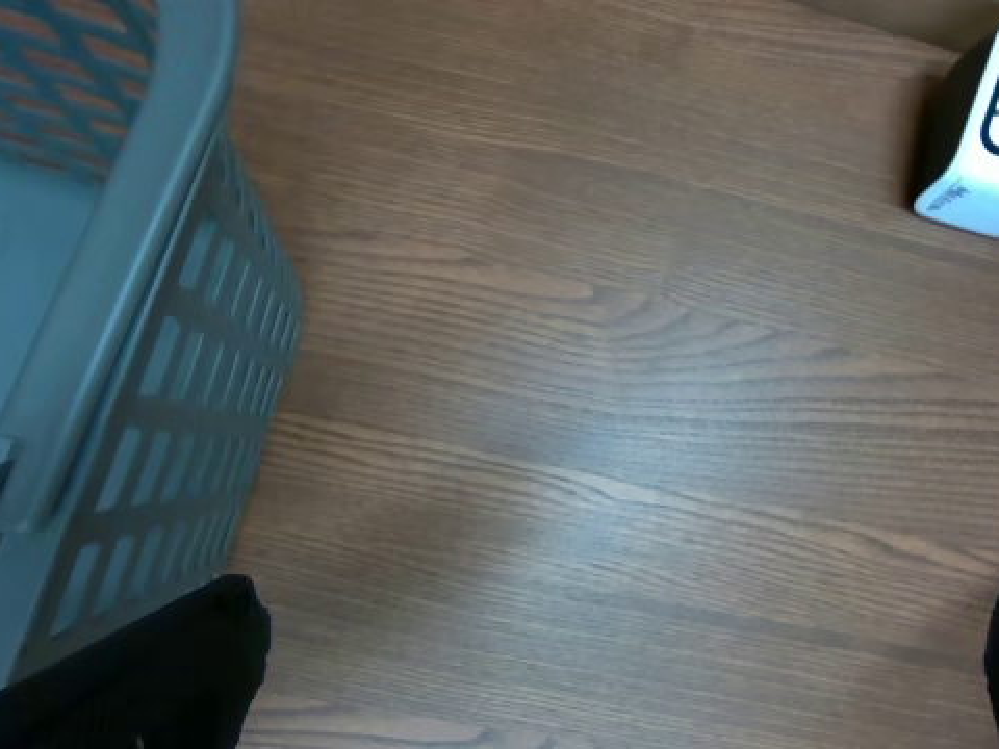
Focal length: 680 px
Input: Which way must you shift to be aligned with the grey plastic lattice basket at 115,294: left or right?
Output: left
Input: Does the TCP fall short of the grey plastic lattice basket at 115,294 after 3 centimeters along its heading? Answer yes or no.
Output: yes
